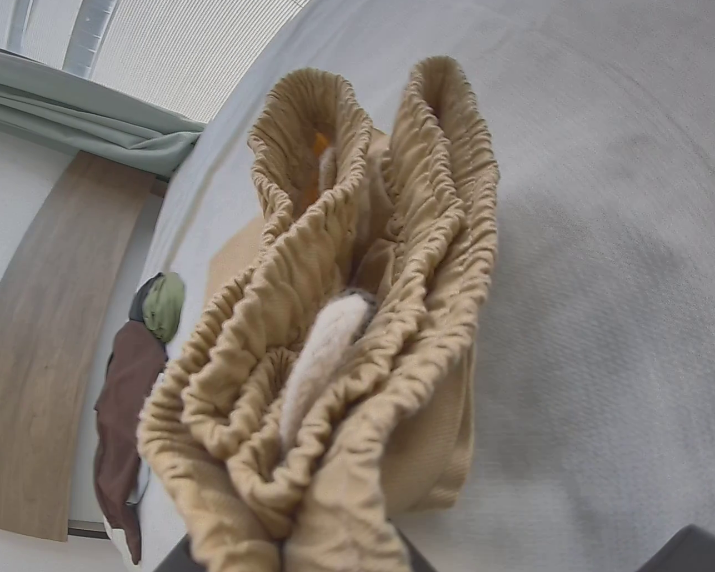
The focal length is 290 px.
Input: nearer the camera? the spot at pixel [196, 159] or the spot at pixel [128, 495]
Tell me briefly.
Output: Should be the spot at pixel [128, 495].
Input: Camera-to-spot at pixel [489, 427] range? Tell me briefly.
Output: Maybe 10 cm.
Input: Say whether the spot at pixel [85, 371] is located less than 120 cm from the camera that shot this.
Output: yes
Input: How do the spot at pixel [472, 483] and the spot at pixel [156, 178] compare, which is closer to the camera? Tell me briefly.
Output: The spot at pixel [472, 483] is closer.
Input: Give me the depth of the spot at pixel [139, 207]. Tell me briefly.
Output: Depth: 98 cm.
Input: How far do you reckon the spot at pixel [156, 178] is from the spot at pixel [85, 371]? Tell me briefly.
Output: ~95 cm
